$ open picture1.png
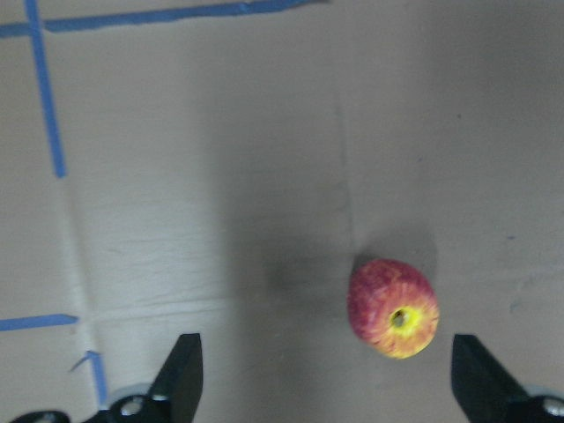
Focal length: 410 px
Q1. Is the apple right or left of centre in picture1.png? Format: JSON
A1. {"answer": "right"}

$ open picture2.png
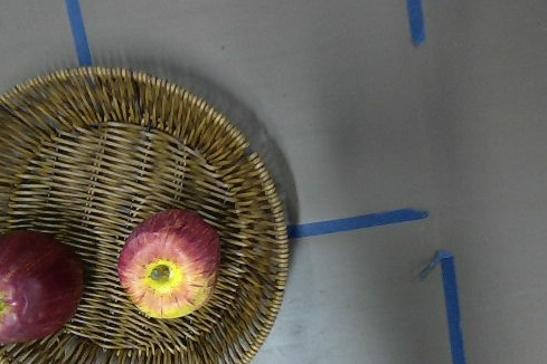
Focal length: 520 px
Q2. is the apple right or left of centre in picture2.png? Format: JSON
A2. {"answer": "left"}

